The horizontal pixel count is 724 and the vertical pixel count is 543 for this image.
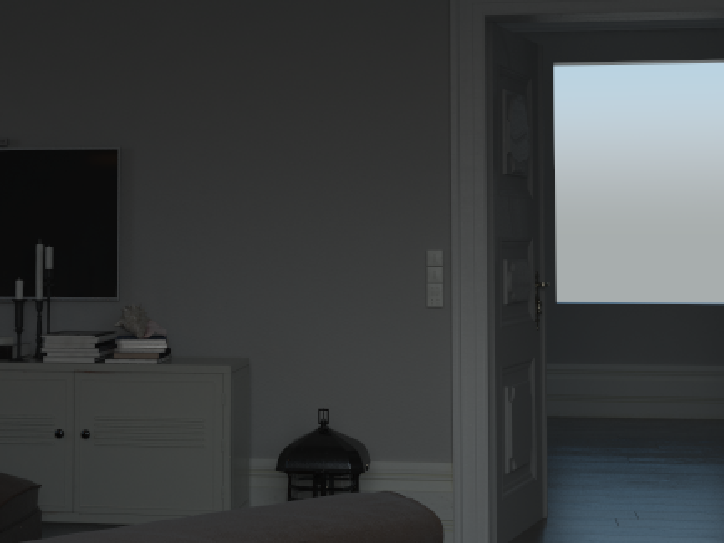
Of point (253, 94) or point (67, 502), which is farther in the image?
point (253, 94)

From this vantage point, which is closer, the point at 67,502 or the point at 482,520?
the point at 67,502

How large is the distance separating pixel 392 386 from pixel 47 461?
1.33m

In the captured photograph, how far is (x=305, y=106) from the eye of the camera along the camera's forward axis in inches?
228

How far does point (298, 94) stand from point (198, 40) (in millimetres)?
460

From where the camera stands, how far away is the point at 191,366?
5.32m

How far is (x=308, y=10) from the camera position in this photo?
5.77m

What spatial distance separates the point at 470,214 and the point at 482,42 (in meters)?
0.66

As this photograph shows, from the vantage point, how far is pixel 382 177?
575 cm

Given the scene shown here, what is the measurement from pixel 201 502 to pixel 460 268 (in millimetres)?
1316

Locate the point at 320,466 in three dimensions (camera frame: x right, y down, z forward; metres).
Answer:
(-0.15, 0.68, 5.24)

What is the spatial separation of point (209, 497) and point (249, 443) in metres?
0.54

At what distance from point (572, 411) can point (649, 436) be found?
1072mm

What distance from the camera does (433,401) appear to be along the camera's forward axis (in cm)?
575

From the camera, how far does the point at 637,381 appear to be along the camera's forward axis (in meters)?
10.3

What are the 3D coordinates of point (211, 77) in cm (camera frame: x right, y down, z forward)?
(-60, -77, 581)

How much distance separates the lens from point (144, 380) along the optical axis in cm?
534

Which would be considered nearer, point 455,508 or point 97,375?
point 97,375

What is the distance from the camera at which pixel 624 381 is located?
404 inches

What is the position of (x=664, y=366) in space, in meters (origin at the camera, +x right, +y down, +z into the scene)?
(2.04, 0.64, 10.26)

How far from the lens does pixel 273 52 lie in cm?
579
